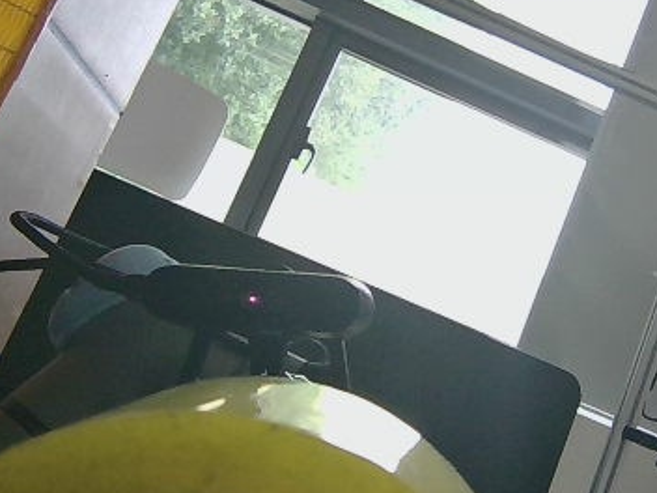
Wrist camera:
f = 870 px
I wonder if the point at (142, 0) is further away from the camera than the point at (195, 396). Yep.
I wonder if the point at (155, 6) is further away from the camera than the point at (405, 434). Yep.
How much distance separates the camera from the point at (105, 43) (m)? About 1.20 m.
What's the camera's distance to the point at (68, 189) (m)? About 1.31 m.
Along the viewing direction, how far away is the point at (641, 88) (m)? About 1.37 m.
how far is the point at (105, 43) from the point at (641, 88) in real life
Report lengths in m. About 0.83 m.
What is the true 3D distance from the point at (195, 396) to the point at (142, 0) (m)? About 1.21 m.
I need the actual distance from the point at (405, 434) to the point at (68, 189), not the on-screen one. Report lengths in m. About 1.23 m.
